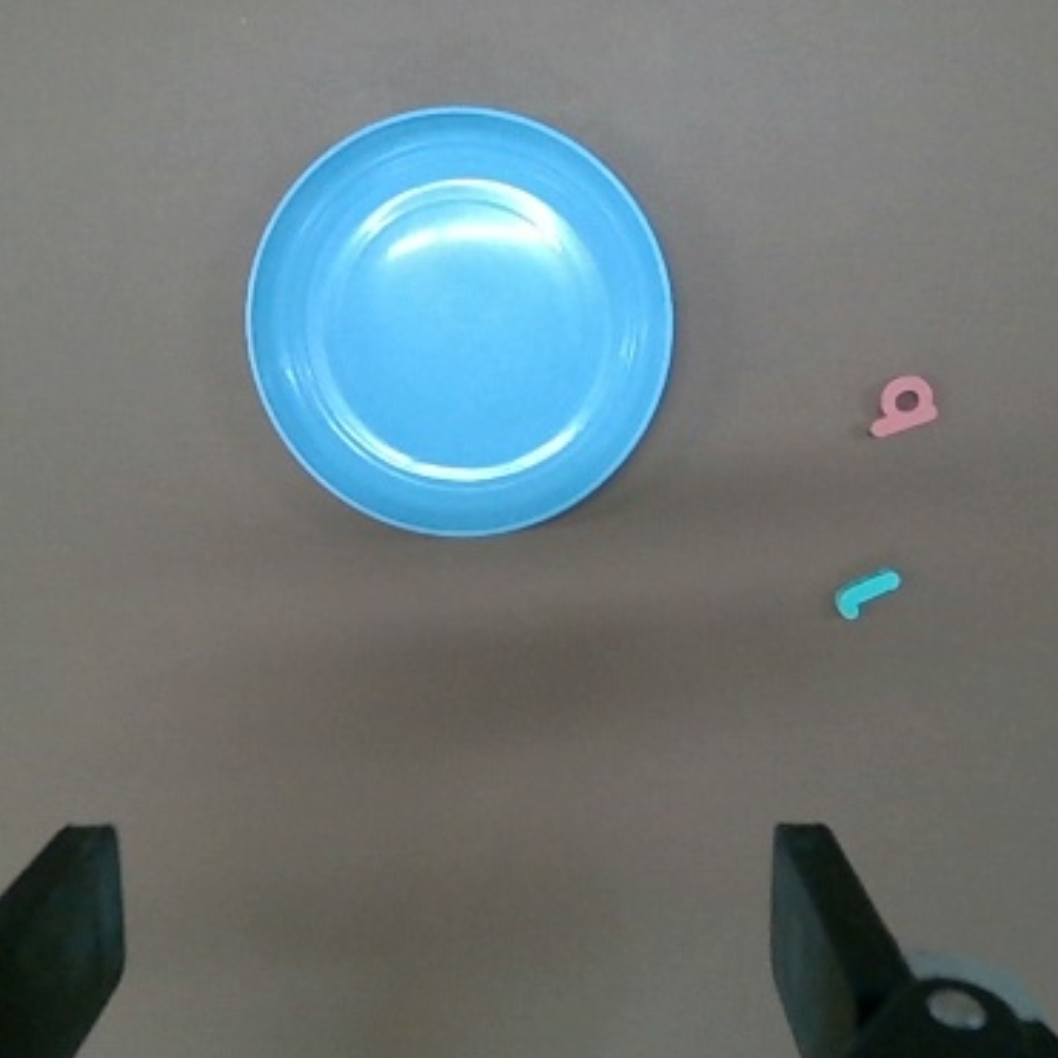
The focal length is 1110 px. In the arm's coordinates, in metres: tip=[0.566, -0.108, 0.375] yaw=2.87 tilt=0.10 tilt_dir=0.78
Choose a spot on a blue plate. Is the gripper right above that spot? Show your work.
Blue plate: pixel (460, 320)
Spot straight below the gripper: (535, 428)
Gap right in the image: about -0.035 m
Gap up in the image: about 0.052 m
Image right, in the arm's axes = (cos(yaw), sin(yaw)) = (cos(2.87), sin(2.87)) = (-0.963, 0.268)
Image up, in the arm's axes = (-sin(yaw), cos(yaw)) = (-0.268, -0.963)
Move = gap right * image right + gap up * image up = -0.035 * (-0.963, 0.268) + 0.052 * (-0.268, -0.963) = (0.020, -0.059) m
Target = tip + move = (0.566, -0.108) + (0.020, -0.059) = (0.586, -0.167) m
Length of the move = sqrt(0.020^2 + (-0.059)^2) = 0.062 m
Lined up (within 0.02 m)? 0.062 >= 0.02, so no
